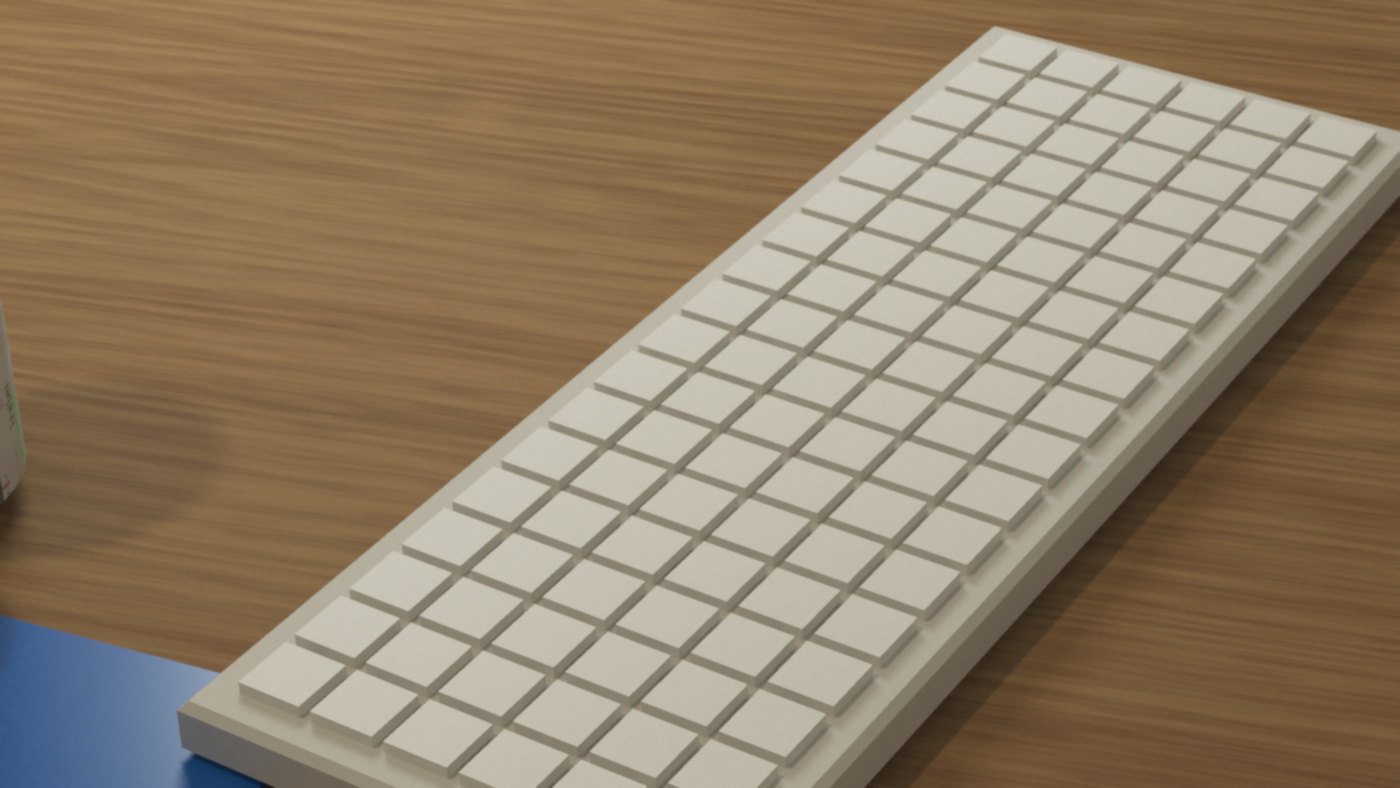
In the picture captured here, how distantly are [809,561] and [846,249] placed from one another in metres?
0.13

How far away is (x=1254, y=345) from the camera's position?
0.82 m

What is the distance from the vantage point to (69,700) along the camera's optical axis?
72.3 centimetres

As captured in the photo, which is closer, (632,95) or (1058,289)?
(1058,289)

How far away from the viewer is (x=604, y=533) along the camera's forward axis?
0.74 metres

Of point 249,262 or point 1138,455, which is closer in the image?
point 1138,455

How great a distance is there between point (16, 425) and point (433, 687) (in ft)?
0.47

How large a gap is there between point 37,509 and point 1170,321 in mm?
275

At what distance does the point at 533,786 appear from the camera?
2.197 feet

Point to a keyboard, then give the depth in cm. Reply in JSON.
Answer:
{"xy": [824, 450], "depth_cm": 76.6}

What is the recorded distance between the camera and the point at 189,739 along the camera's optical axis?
27.68 inches

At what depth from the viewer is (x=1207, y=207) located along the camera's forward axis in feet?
2.80

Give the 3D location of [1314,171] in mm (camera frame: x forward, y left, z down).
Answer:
(868, -159, -58)

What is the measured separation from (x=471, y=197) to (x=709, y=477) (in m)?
0.17

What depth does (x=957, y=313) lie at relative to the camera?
81.4cm

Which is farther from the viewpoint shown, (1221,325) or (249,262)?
(249,262)

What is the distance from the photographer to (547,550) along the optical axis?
736 millimetres

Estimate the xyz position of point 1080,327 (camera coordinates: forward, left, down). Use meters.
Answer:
(0.808, -0.092, -0.016)
